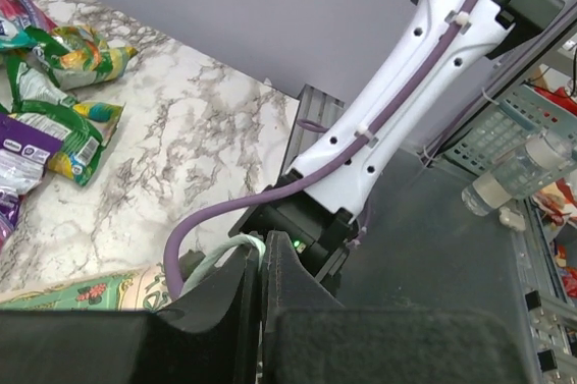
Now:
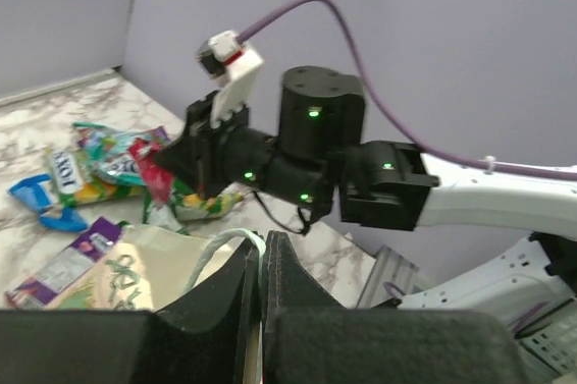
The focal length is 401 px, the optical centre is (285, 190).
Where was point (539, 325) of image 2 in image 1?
[460, 134]
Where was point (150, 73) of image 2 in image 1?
out of view
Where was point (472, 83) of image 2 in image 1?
out of view
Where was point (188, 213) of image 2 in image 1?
[71, 78]
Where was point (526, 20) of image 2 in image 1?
out of view
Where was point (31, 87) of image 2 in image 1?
out of view
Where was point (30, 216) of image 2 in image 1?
out of view
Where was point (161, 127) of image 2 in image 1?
out of view
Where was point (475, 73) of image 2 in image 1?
out of view
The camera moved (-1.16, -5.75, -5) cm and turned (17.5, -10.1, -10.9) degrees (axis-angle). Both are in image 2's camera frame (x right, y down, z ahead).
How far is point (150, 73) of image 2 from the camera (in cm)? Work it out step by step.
In image 1: out of view, so can't triangulate
Estimated depth ≈ 93.0 cm
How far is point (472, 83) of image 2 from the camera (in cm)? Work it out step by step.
In image 1: out of view, so can't triangulate
Estimated depth ≈ 64.4 cm
